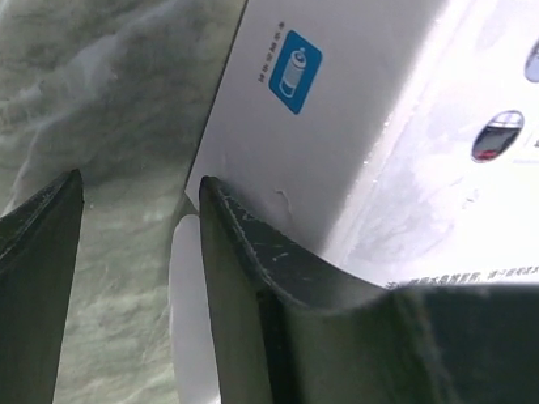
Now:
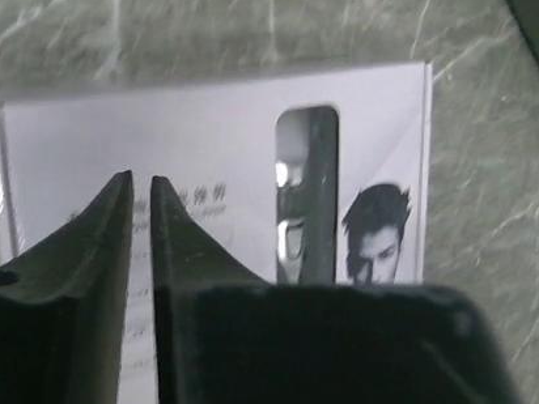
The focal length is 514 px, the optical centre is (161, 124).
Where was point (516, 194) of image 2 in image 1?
out of view
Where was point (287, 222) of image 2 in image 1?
out of view
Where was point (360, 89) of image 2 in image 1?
out of view
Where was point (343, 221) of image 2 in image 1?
out of view
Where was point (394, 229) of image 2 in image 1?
out of view
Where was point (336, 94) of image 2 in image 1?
out of view
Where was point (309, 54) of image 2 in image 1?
out of view
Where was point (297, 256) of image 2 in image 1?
out of view
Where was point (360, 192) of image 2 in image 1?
out of view
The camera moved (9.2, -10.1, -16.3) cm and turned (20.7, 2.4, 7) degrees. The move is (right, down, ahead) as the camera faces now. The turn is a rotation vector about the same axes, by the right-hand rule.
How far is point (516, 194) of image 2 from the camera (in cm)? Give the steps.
In image 1: out of view, so can't triangulate
Estimated depth ≈ 48.4 cm
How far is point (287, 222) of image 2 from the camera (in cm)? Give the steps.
In image 1: out of view, so can't triangulate
Estimated depth ≈ 30.2 cm
